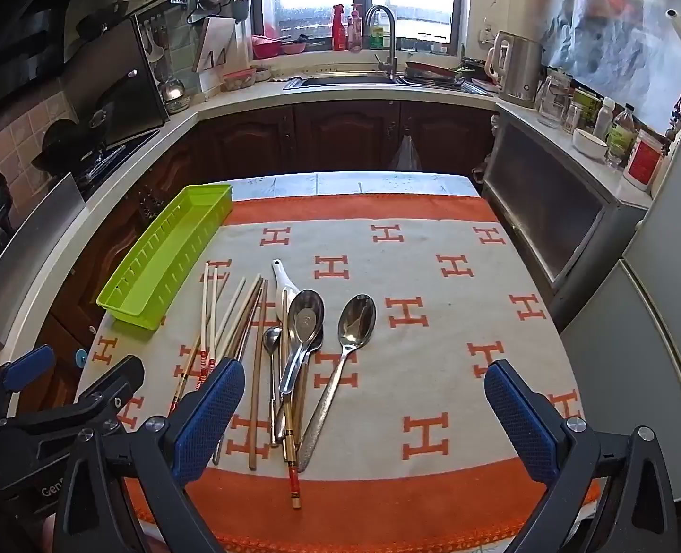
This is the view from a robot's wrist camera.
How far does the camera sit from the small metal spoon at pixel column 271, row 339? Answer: 32.1 cm
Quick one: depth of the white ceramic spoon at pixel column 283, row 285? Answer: 36.2 cm
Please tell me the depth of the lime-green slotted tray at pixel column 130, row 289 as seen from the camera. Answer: 38.8 cm
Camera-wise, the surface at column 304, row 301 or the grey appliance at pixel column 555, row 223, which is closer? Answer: the surface at column 304, row 301
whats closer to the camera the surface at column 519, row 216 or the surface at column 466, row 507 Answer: the surface at column 466, row 507
